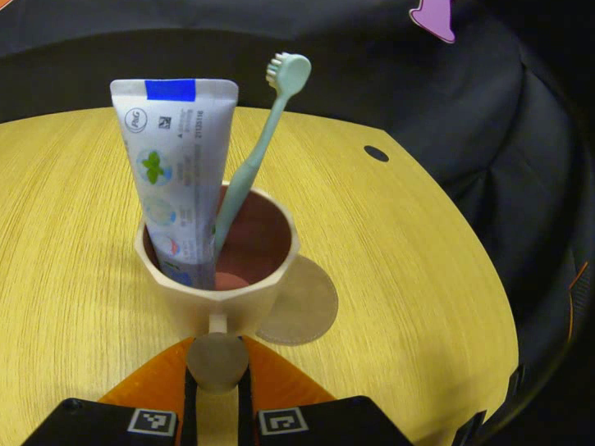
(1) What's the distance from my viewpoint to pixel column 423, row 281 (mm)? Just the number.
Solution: 378
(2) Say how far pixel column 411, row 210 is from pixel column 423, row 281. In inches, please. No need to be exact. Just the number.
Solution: 7
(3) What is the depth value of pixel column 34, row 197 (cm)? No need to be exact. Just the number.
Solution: 24
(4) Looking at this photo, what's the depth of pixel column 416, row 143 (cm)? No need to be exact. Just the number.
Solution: 65
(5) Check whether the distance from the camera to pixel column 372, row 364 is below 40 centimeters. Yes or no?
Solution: yes
